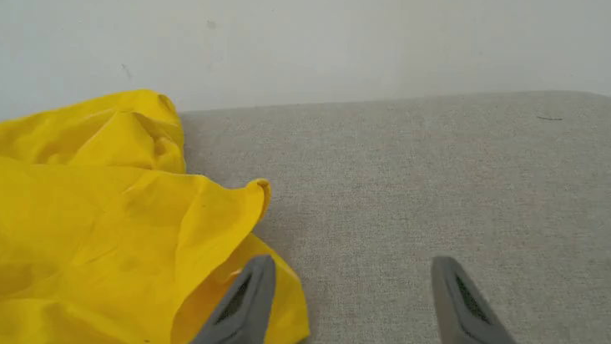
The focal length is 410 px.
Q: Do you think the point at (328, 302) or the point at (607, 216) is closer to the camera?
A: I'd say the point at (328, 302).
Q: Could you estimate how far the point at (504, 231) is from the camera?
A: That's 23.1 centimeters.
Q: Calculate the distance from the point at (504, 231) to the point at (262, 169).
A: Best guess: 17.2 centimeters.
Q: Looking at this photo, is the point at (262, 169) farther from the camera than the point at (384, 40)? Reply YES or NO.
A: NO
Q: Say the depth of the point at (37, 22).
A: 53.6 centimeters from the camera.
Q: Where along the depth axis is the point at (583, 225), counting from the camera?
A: I'd say 23.0 centimeters.
